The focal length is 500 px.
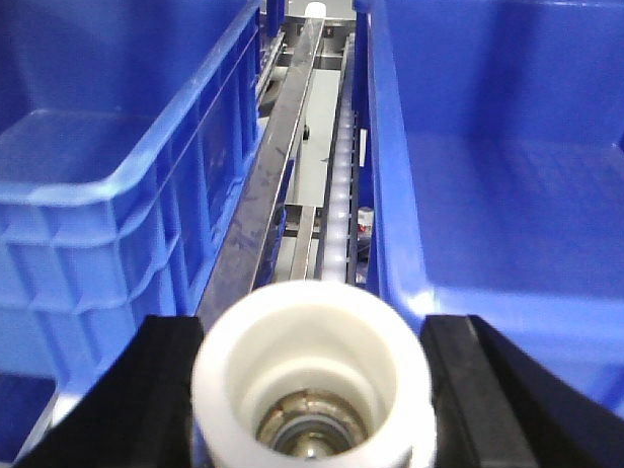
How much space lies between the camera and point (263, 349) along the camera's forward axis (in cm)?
10.5

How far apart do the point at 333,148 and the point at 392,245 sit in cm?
40.9

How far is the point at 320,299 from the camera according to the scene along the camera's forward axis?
0.347ft

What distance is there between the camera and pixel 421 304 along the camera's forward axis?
0.179 metres

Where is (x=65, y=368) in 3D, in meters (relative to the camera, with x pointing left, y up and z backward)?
(0.162, -0.088, -0.335)

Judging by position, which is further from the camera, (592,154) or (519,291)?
(592,154)

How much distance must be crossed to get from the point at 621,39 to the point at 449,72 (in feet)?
0.631

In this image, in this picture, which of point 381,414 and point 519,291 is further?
point 519,291

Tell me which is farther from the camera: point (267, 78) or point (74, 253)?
point (267, 78)

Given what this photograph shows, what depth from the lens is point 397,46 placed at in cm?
59.4

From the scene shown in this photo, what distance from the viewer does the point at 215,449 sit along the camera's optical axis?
0.082 metres

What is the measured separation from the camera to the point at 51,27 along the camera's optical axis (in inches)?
24.03

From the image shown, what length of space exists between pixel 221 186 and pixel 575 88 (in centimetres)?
44.5

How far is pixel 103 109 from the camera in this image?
0.666 meters

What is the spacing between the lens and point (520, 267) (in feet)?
1.563

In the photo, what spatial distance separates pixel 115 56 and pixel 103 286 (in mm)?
445

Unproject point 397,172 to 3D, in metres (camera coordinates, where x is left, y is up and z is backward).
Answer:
(-0.043, 0.031, -0.249)
